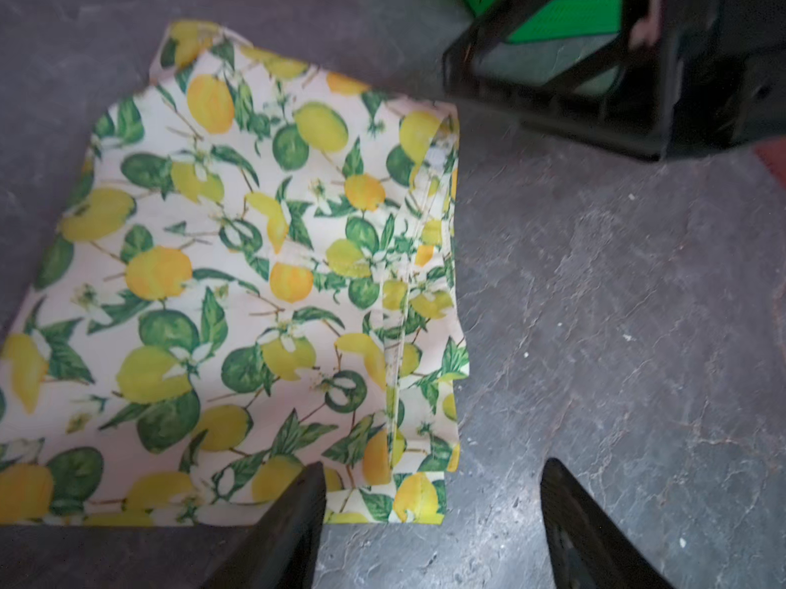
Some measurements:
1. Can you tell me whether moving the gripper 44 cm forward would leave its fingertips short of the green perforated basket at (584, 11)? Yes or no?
no
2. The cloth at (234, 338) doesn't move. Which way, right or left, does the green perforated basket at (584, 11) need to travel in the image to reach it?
left
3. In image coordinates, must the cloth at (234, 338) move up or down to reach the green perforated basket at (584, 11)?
up
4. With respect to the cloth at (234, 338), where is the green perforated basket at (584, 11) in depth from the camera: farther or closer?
farther
